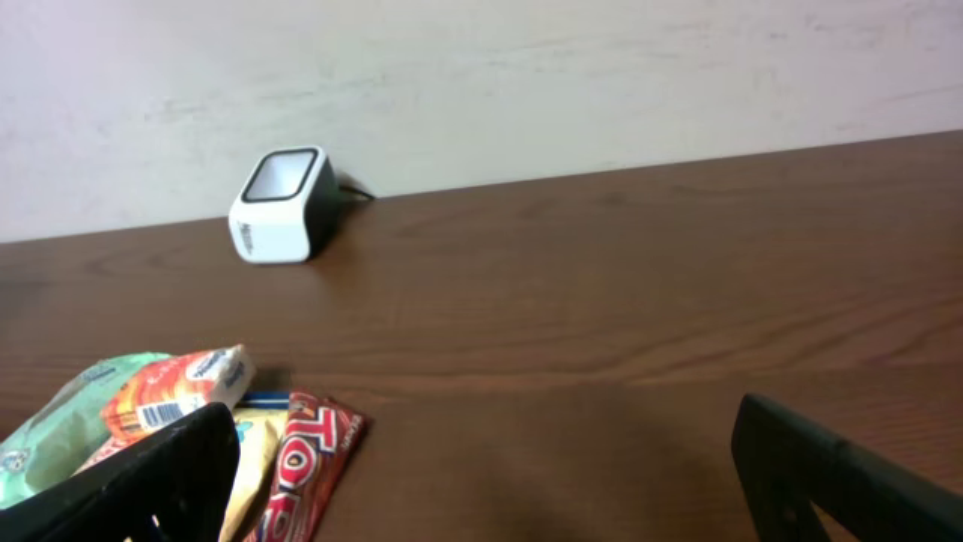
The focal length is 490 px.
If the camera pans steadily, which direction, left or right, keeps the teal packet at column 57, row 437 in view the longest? left
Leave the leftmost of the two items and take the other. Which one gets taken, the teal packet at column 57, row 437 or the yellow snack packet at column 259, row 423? the yellow snack packet
